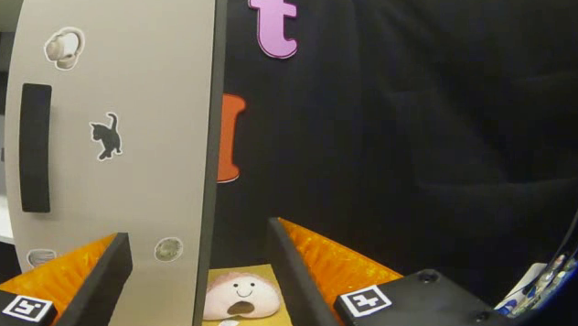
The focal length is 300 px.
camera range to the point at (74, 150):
28 centimeters
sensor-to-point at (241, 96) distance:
94 centimeters
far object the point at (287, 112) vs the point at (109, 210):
the point at (287, 112)
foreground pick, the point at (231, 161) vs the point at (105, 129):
the point at (105, 129)
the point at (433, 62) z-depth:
97 centimeters
